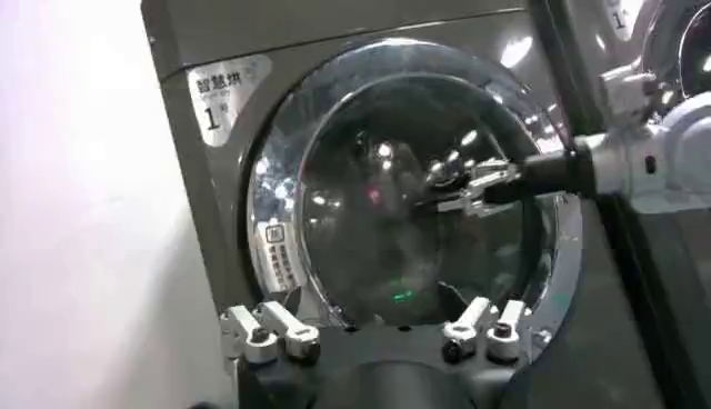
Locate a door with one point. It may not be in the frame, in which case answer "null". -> 333,178
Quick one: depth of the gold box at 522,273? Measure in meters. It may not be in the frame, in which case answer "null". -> null
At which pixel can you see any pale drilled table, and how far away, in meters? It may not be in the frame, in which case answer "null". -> null
